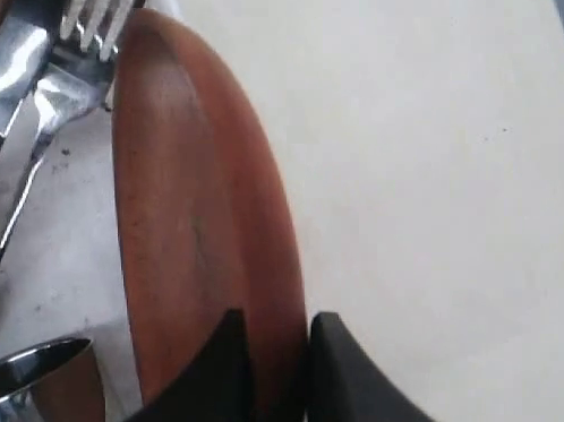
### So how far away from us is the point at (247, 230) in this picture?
10.1 cm.

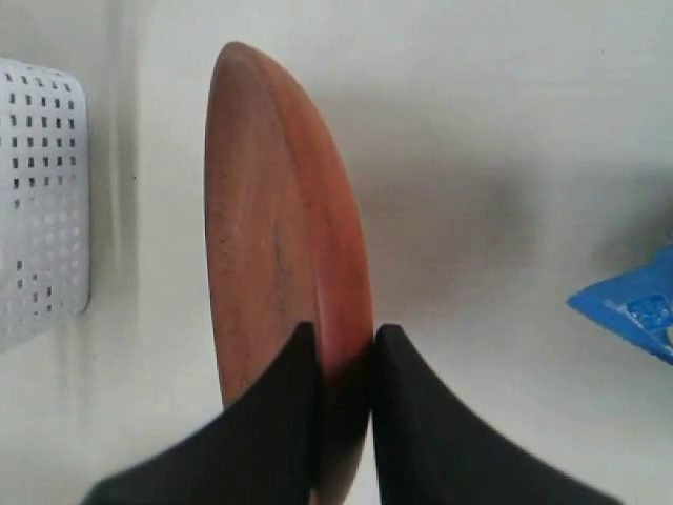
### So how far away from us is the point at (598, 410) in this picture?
19.3 cm.

